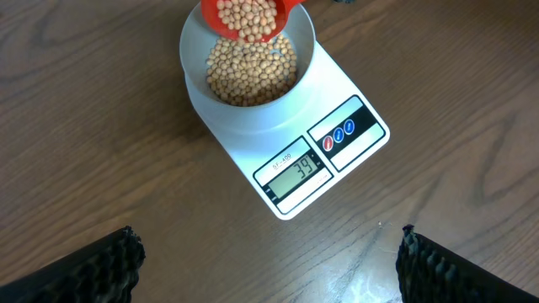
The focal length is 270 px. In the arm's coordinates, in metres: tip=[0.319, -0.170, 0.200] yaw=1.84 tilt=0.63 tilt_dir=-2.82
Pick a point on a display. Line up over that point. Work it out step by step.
Display: at (304, 167)
Going straight down, the gripper lands at: (277, 216)
Error right in the image ≈ 0.027 m
Error up in the image ≈ 0.051 m
Image right, in the arm's axes = (cos(yaw), sin(yaw)) = (cos(1.84), sin(1.84)) = (-0.266, 0.964)
Image up, in the arm's axes = (-sin(yaw), cos(yaw)) = (-0.964, -0.266)
Move = error right × image right + error up × image up = 0.027 × (-0.266, 0.964) + 0.051 × (-0.964, -0.266) = (-0.056, 0.012) m
New position = tip + move = (0.319, -0.170) + (-0.056, 0.012) = (0.263, -0.158) m
Distance to move = √((-0.056)² + 0.012²) = 0.057 m
Already lined up (within 0.02 m)? 0.057 ≥ 0.02, so no
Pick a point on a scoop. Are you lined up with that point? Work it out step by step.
Scoop: at (210, 16)
Going straight down, the gripper lands at: (277, 216)
Error right in the image ≈ -0.051 m
Error up in the image ≈ 0.156 m
Image right, in the arm's axes = (cos(yaw), sin(yaw)) = (cos(1.84), sin(1.84)) = (-0.266, 0.964)
Image up, in the arm's axes = (-sin(yaw), cos(yaw)) = (-0.964, -0.266)
Move = error right × image right + error up × image up = -0.051 × (-0.266, 0.964) + 0.156 × (-0.964, -0.266) = (-0.137, -0.091) m
New position = tip + move = (0.319, -0.170) + (-0.137, -0.091) = (0.182, -0.261) m
Distance to move = √((-0.137)² + (-0.091)²) = 0.164 m
Lined up (within 0.02 m)? 0.164 ≥ 0.02, so no
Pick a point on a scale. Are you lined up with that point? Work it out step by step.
Scale: at (296, 140)
Going straight down, the gripper lands at: (277, 216)
Error right in the image ≈ 0.020 m
Error up in the image ≈ 0.079 m
Image right, in the arm's axes = (cos(yaw), sin(yaw)) = (cos(1.84), sin(1.84)) = (-0.266, 0.964)
Image up, in the arm's axes = (-sin(yaw), cos(yaw)) = (-0.964, -0.266)
Move = error right × image right + error up × image up = 0.020 × (-0.266, 0.964) + 0.079 × (-0.964, -0.266) = (-0.081, -0.002) m
New position = tip + move = (0.319, -0.170) + (-0.081, -0.002) = (0.238, -0.172) m
Distance to move = √((-0.081)² + (-0.002)²) = 0.081 m
Lined up (within 0.02 m)? 0.081 ≥ 0.02, so no
